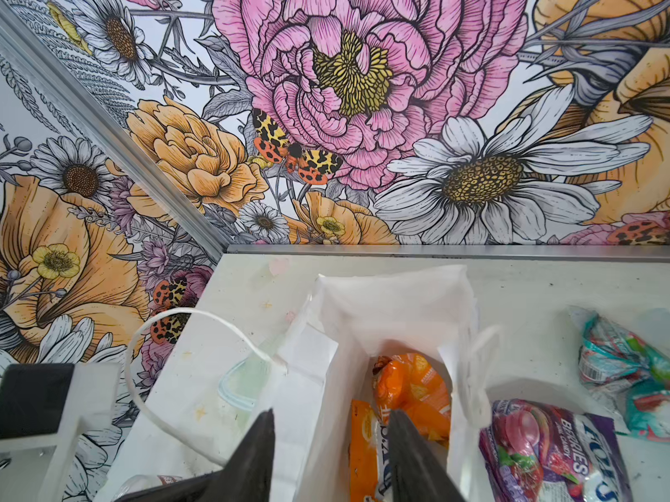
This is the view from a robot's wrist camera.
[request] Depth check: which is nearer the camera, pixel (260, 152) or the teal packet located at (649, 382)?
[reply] teal packet located at (649, 382)
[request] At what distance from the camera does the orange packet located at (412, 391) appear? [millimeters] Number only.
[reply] 303
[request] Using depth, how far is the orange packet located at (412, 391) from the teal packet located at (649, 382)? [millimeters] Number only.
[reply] 236
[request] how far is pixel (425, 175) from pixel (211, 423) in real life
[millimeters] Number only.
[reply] 530
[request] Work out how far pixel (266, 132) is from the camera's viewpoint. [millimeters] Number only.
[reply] 461
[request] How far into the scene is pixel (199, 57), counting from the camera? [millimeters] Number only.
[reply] 397
